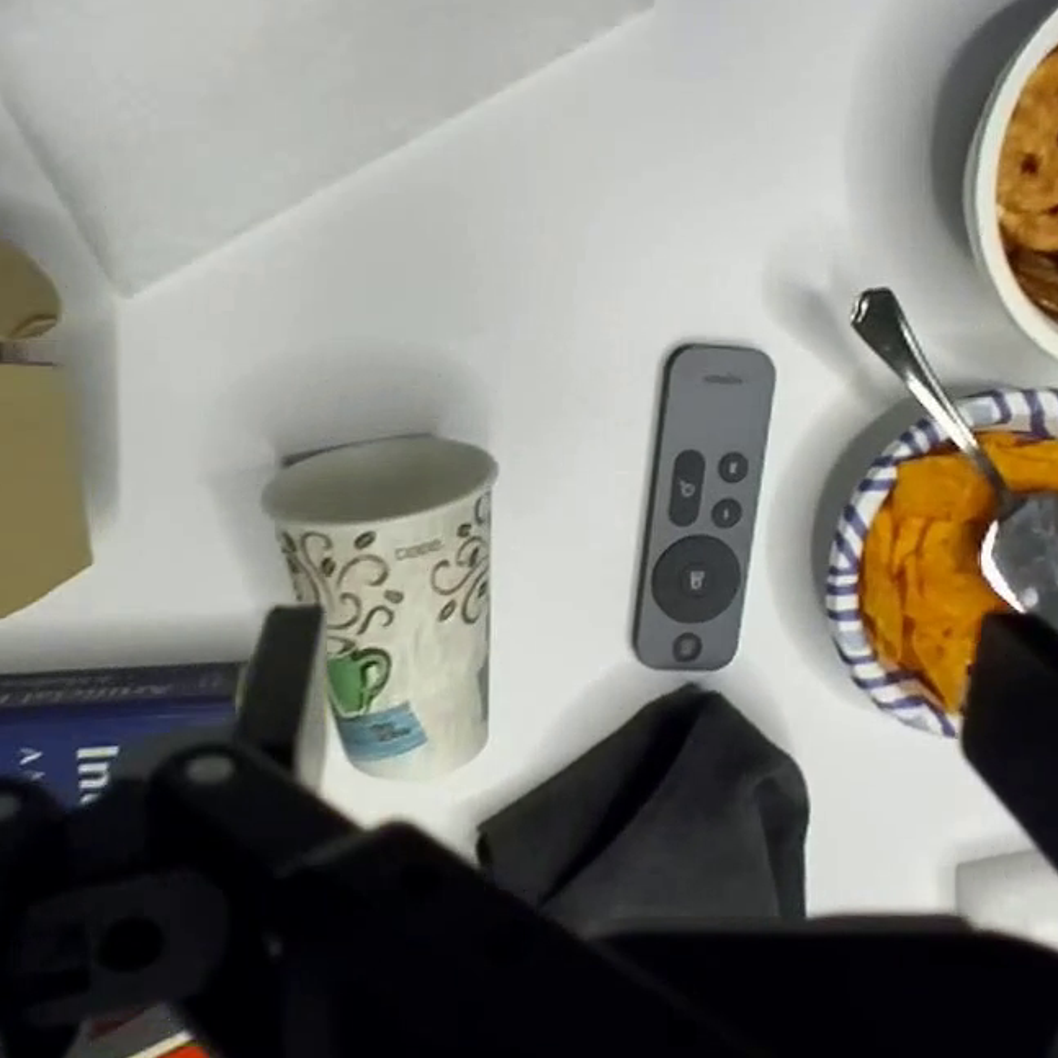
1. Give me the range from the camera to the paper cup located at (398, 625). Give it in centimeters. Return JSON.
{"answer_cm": 42.8}
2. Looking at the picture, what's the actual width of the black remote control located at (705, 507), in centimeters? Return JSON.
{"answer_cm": 4.9}
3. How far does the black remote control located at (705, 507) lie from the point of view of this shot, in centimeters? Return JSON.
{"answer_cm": 50.5}
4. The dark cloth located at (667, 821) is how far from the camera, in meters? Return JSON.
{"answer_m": 0.495}
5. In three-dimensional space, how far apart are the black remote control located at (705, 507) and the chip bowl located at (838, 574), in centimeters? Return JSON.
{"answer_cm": 5.9}
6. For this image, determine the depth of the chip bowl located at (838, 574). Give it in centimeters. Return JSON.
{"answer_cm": 48.9}
